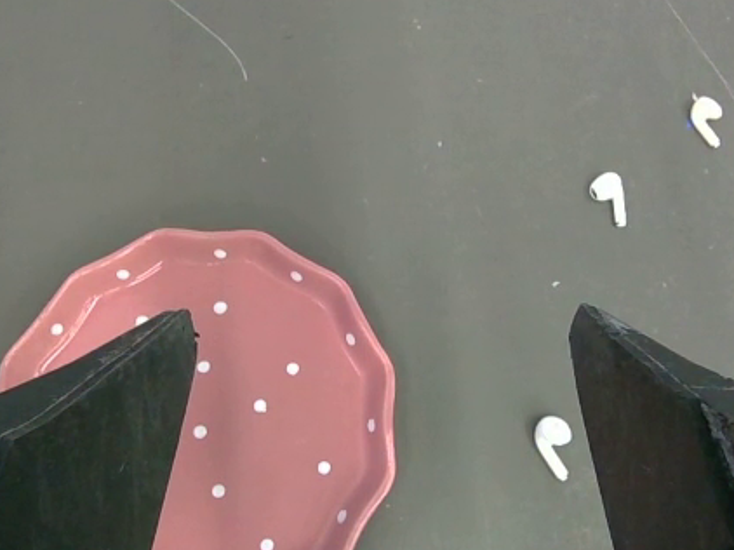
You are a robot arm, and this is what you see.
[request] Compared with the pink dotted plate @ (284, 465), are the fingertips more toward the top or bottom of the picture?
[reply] top
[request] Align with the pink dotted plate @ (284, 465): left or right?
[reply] left
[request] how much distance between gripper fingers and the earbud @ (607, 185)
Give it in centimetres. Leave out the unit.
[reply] 29
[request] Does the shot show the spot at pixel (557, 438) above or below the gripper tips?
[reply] below
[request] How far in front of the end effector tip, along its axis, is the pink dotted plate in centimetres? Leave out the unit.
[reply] 5
